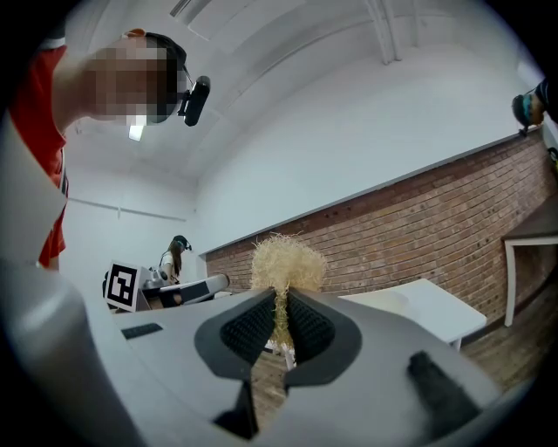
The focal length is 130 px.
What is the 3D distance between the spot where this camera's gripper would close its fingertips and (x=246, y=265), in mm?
1678

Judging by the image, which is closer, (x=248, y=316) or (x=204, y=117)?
(x=248, y=316)

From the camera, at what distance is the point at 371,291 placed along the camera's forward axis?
0.817 meters

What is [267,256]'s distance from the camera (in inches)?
4.28

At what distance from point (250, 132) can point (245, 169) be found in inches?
28.41

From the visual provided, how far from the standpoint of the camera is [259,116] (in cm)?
177.1

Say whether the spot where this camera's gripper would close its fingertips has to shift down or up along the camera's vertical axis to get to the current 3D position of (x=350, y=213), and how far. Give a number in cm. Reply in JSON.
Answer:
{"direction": "up", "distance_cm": 13.7}

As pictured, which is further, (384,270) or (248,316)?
(384,270)

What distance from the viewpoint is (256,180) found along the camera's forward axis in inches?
61.06

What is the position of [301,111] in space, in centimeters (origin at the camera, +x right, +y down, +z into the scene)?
(25.6, -137.4, 131.1)

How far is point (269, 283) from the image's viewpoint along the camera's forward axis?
0.104 m

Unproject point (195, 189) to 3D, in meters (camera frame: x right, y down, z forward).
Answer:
(-1.980, -0.812, 2.722)

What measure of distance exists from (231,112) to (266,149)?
97.1cm

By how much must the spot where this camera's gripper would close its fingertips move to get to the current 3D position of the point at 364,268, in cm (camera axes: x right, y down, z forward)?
(65.1, 29.2, 77.8)

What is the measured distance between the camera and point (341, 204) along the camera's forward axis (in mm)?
1065

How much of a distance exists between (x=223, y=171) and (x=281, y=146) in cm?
122.8

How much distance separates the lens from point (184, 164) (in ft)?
7.480

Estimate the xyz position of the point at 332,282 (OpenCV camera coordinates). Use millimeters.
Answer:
(439, 493, 1008)

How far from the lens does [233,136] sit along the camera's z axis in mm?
2013

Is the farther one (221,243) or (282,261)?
(221,243)

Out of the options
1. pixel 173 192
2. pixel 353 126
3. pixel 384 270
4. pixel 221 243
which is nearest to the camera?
pixel 384 270

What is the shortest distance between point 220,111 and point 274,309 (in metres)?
2.471

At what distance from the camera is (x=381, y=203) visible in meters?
0.873

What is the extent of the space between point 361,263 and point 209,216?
2293mm

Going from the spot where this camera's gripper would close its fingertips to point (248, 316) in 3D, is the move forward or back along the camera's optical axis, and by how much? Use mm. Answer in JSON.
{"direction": "back", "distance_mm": 37}

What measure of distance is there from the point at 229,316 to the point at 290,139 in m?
1.630

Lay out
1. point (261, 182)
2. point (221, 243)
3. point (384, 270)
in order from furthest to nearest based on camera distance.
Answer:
point (221, 243), point (261, 182), point (384, 270)
